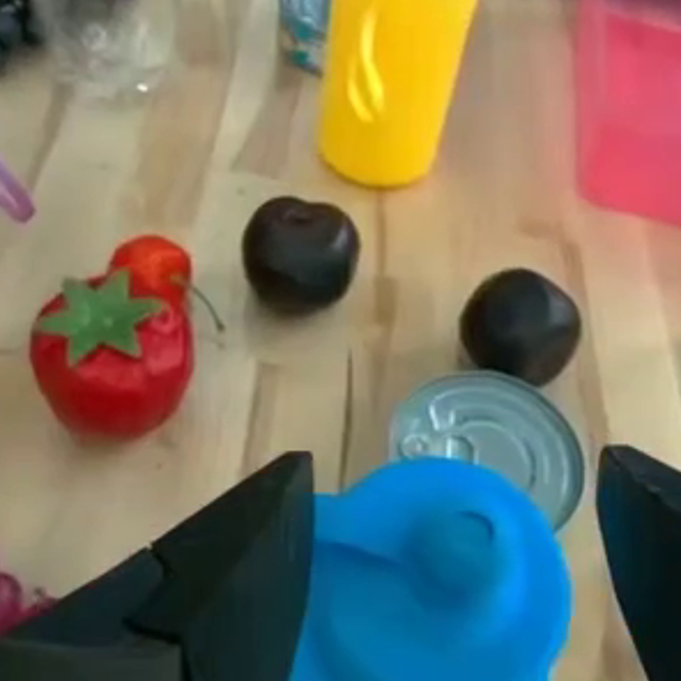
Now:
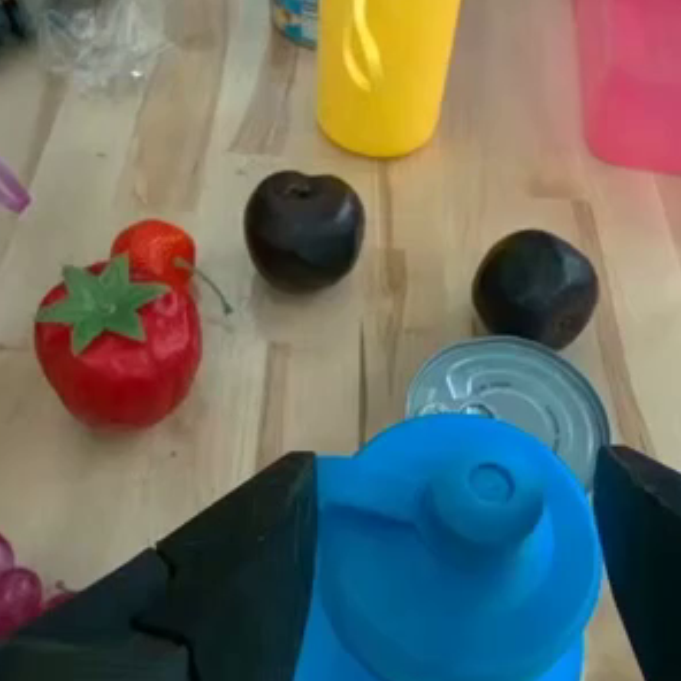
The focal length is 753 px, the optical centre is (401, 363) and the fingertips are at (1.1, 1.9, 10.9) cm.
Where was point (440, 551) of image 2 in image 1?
[422, 588]
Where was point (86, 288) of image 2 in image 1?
[85, 301]
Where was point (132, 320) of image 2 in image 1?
[128, 336]
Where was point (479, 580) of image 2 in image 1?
[457, 617]
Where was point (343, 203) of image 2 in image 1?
[340, 231]
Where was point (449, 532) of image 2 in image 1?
[430, 573]
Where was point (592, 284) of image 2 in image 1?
[575, 325]
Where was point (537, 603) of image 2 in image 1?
[509, 640]
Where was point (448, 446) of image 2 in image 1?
[431, 491]
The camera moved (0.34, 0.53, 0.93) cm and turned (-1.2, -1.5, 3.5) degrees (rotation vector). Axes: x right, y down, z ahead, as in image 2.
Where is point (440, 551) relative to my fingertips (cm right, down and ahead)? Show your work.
In image 1: (422, 588)
Lens distortion: small
Corrected for the turn = (422, 588) rotated by (1.2, 1.5, -3.5) degrees = (455, 569)
Parallax in y = 569 - 551 = 18 px
Pixels from centre = 569 - 363 = 206 px
Depth = (focal length × move down - pixels from centre × move ahead) / parallax = (753 × 0.53 - 206 × 0.93) / 18 = (399.09 - 191.58) / 18 = 207.51 / 18 = 11.5 cm
Right of the camera = (x - centre x) × depth / focal length = (440 - 401) × 11.5 / 753 = 0.6 cm
Down from the camera = (y - centre y) × depth / focal length = (551 - 363) × 11.5 / 753 = 2.9 cm
Offset = (right, down, depth) - fingertips = (0.6, 2.9, 11.5) - (1.1, 1.9, 10.9) = (-0.5, 1.0, 0.6) cm
If I closed now, would that point be between the fingertips? maybe
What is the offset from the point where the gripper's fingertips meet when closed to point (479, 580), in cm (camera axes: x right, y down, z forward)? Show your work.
In image 1: (457, 617)
Lens distortion: small
Corrected for the turn = (457, 617) rotated by (1.2, 1.5, -3.5) degrees = (491, 596)
Parallax in y = 596 - 580 = 16 px
Pixels from centre = 596 - 363 = 233 px
Depth = (focal length × move down - pixels from centre × move ahead) / parallax = (753 × 0.53 - 233 × 0.93) / 16 = (399.09 - 216.69) / 16 = 182.4 / 16 = 11.4 cm
Right of the camera = (x - centre x) × depth / focal length = (479 - 401) × 11.4 / 753 = 1.2 cm
Down from the camera = (y - centre y) × depth / focal length = (580 - 363) × 11.4 / 753 = 3.3 cm
Offset = (right, down, depth) - fingertips = (1.2, 3.3, 11.4) - (1.1, 1.9, 10.9) = (0.1, 1.4, 0.5) cm
If I closed now, would that point be between the fingertips? maybe
